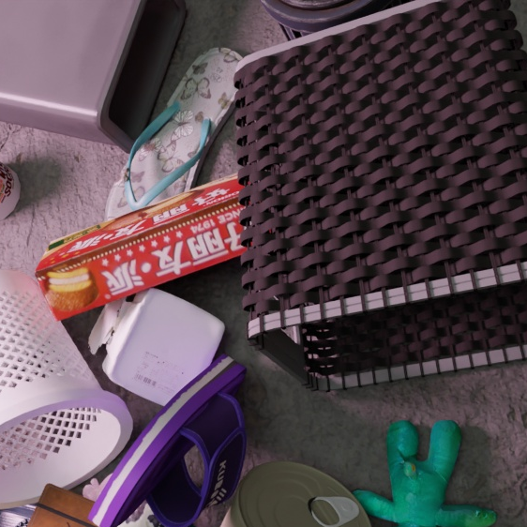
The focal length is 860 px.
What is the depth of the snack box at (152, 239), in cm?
88.0
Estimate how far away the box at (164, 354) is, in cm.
92.2
